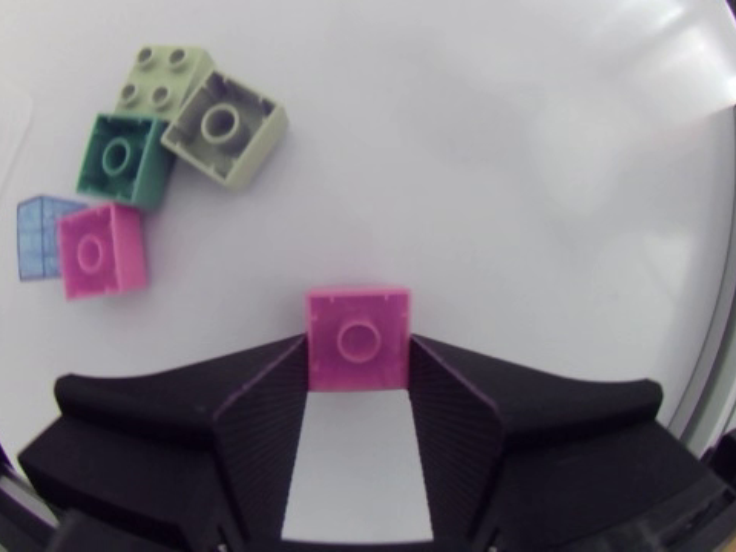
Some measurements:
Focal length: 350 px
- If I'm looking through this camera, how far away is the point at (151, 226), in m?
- 0.117 m.
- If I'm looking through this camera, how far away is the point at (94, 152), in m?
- 0.095 m.
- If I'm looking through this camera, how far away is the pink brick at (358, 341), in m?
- 0.098 m.
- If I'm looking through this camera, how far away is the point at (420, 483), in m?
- 0.133 m.
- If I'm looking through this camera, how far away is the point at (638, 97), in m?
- 0.130 m.
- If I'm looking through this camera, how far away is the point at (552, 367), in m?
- 0.134 m.
